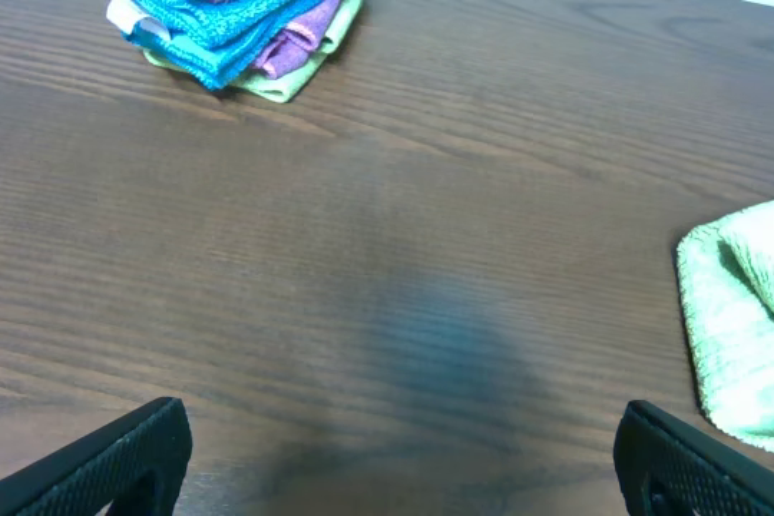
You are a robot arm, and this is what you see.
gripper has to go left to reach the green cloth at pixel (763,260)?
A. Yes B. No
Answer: B
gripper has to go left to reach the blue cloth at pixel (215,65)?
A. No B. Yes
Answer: B
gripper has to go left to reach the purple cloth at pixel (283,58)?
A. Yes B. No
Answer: A
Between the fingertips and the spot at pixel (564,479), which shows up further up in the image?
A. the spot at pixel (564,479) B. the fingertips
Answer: B
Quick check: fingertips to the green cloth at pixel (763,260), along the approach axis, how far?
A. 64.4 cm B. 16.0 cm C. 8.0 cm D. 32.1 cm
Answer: B
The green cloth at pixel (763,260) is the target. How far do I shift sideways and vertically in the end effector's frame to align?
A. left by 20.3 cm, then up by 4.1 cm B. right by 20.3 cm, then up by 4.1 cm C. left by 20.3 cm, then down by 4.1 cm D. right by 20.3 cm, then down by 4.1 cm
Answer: D
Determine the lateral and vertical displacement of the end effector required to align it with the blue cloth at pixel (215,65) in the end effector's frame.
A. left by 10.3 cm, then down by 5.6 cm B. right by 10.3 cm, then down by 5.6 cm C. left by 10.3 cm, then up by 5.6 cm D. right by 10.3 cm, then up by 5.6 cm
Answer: C
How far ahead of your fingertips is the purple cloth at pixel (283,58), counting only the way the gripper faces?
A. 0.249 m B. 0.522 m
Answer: A
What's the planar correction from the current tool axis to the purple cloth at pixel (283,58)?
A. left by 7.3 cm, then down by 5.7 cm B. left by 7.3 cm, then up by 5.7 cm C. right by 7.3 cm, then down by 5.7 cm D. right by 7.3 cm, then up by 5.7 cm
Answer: B
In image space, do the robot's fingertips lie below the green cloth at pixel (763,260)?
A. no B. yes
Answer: B
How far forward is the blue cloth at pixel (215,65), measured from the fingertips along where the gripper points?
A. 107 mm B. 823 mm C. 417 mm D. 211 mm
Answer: D
